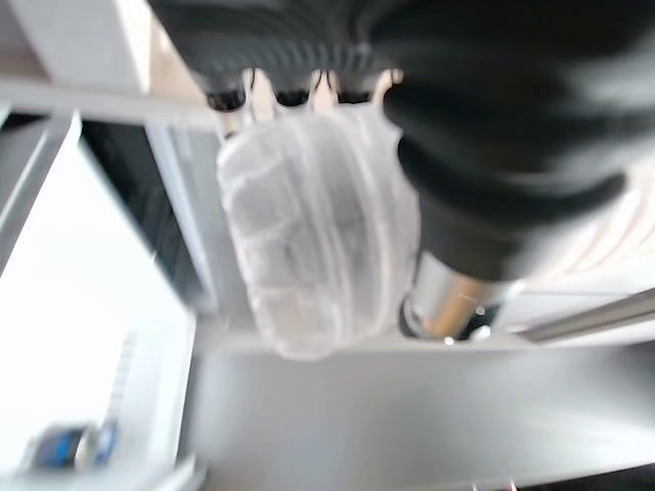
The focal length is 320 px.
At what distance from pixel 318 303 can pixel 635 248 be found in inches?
5.02

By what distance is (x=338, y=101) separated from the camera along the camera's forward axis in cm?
14.6

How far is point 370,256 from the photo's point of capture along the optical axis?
0.113 meters

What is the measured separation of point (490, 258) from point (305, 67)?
0.065 m

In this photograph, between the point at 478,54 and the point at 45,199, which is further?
the point at 45,199

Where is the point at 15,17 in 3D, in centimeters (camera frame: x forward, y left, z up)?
(19.1, 19.7, 15.2)

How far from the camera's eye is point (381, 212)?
0.354 ft

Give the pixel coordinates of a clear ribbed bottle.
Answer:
(317,246)

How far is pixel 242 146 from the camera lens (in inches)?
4.49

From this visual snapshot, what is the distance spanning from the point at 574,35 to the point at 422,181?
0.032 meters

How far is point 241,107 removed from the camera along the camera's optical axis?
0.131 m

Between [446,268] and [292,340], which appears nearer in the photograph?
[446,268]

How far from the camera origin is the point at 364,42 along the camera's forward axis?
6.2 centimetres

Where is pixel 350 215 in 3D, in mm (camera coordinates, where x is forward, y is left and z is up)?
(109, -5, 17)

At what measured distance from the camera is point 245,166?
11.2cm

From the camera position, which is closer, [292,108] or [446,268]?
[446,268]

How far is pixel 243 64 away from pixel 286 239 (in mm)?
52

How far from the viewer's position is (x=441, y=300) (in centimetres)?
9.0
